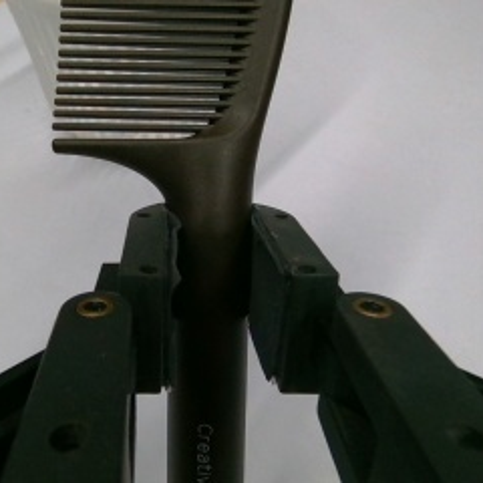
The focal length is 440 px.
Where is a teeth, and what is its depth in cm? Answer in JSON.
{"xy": [153, 55], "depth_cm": 9.3}
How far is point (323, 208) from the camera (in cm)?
21.9
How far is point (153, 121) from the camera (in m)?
0.095
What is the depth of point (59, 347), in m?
0.063
